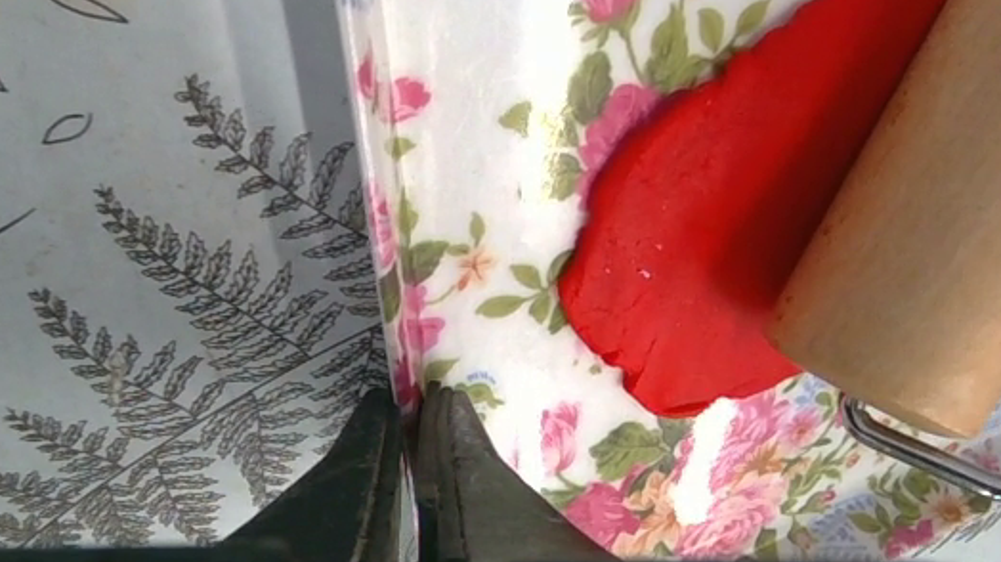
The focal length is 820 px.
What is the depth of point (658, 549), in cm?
21.1
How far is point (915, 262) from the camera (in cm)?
14.4
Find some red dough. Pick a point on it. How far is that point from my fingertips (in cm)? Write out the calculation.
Where the fingertips would meet: pixel (421, 408), depth ≈ 14.9 cm
Red dough: pixel (719, 180), depth ≈ 15.4 cm
Ahead = object depth - fingertip depth = 15.4 - 14.9 = 0.5 cm
Right of the fingertips ≈ 5.6 cm
Down from the fingertips ≈ -4.2 cm
Straight-line distance = √(ahead² + right² + down²) = √(0.5² + 5.6² + (-4.2)²) = 7.0 cm
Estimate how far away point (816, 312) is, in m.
0.154
